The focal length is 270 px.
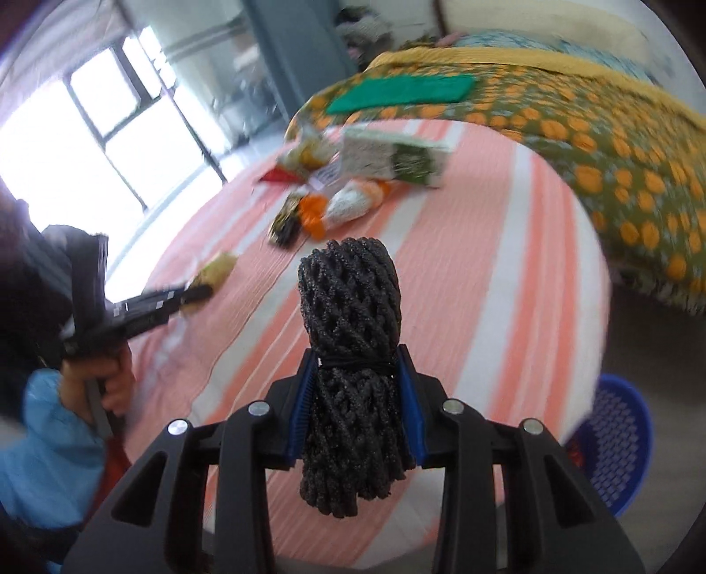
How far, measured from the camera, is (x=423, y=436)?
67mm

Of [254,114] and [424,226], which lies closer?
[424,226]

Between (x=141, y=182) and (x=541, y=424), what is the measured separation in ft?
11.161

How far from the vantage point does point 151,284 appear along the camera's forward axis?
377mm

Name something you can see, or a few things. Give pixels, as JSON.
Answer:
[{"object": "blue basket", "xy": [618, 442]}, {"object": "wrapper", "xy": [216, 270]}]

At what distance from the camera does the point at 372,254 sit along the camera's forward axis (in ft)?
0.398

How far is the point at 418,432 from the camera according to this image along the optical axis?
69 millimetres

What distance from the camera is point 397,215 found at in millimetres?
274

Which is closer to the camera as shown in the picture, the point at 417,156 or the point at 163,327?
the point at 417,156

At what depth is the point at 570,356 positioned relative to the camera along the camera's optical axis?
0.455 feet

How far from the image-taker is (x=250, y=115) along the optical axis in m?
2.207

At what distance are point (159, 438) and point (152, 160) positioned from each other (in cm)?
336.0

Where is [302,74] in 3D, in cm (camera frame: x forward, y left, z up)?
(132.2, 33.4, 141.5)

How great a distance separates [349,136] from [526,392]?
10.42 inches

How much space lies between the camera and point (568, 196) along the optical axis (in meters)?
0.219

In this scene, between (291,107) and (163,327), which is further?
(291,107)

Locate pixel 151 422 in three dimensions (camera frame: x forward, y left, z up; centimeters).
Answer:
(20.9, 22.0, -14.2)

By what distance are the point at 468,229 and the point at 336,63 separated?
1953 mm
